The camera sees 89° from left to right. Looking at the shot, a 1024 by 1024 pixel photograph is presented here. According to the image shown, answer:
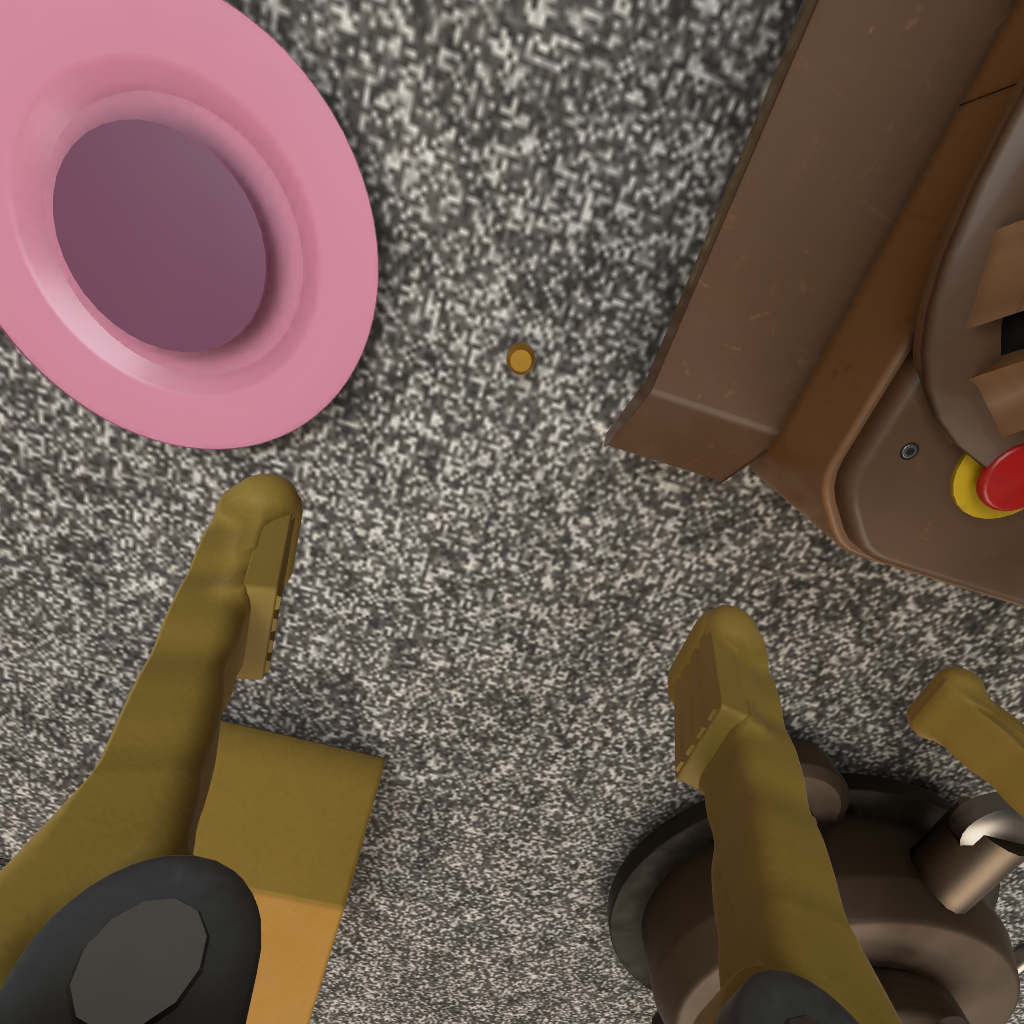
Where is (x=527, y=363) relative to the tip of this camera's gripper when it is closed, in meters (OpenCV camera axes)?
(0.015, -0.131, 0.254)

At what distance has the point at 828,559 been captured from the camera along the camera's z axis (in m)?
0.485

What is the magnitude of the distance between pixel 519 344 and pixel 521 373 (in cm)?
2.1

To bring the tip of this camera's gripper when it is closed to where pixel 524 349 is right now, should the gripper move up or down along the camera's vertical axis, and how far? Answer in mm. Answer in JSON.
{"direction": "up", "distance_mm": 140}

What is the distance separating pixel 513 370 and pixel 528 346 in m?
0.022

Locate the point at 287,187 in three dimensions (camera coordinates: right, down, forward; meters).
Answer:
(-0.156, -0.225, 0.361)

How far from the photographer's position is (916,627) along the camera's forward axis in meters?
0.515

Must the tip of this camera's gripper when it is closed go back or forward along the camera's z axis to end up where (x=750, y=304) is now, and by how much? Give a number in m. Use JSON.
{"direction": "forward", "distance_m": 0.143}

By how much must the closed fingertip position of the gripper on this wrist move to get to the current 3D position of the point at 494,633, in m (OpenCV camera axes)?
(-0.014, 0.102, 0.388)

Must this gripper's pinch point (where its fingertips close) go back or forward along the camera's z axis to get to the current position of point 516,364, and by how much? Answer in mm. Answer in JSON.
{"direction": "forward", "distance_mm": 254}

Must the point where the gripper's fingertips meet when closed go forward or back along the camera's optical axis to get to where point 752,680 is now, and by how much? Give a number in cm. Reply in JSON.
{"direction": "back", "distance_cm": 2.2}

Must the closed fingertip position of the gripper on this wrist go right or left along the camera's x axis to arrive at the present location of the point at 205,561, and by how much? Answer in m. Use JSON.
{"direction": "left", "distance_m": 0.052}

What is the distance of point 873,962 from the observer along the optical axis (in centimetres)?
52.4

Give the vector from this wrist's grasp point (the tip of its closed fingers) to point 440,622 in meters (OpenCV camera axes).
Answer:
(-0.068, 0.090, 0.383)

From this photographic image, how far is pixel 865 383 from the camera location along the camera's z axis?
0.248m

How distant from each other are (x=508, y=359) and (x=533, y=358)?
0.019m

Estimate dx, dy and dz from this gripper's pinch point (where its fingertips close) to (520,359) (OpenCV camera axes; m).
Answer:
(0.010, -0.133, 0.253)

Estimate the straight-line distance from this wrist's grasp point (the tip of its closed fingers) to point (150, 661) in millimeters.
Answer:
78

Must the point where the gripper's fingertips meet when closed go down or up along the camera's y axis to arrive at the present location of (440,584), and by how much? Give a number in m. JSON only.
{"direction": "down", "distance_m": 0.050}

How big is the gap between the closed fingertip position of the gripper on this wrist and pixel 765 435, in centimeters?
24.2
